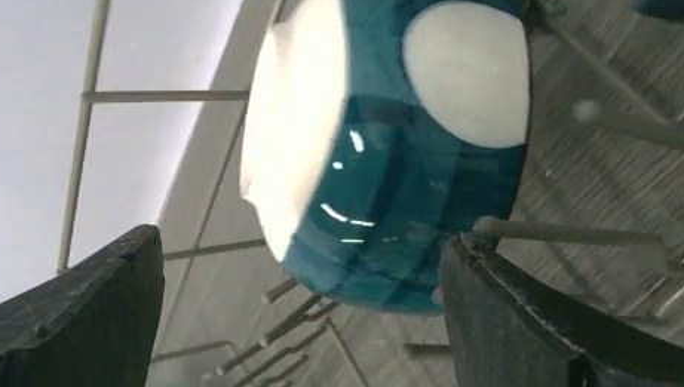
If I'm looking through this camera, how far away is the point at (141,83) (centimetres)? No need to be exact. 53
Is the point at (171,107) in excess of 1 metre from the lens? No
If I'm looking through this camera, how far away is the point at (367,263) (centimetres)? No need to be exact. 19
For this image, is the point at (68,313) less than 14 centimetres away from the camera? Yes
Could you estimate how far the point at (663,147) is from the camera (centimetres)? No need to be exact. 23
